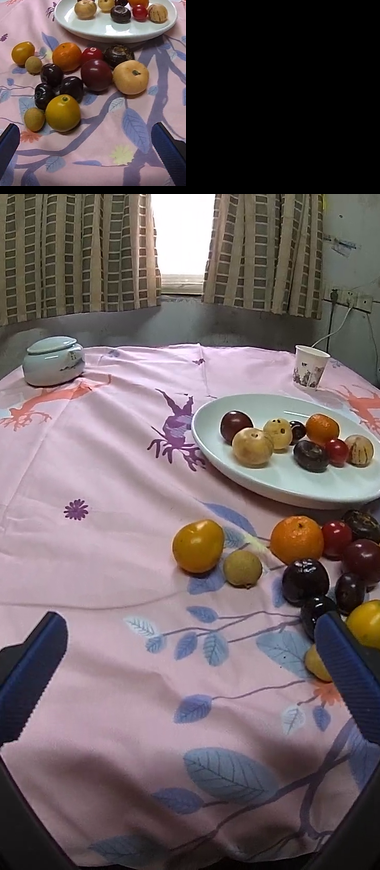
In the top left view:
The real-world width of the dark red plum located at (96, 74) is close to 0.04 m.
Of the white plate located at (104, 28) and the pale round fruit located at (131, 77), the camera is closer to the pale round fruit.
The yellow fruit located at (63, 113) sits 0.16 m from the camera.
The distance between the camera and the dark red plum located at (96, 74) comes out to 0.19 m.
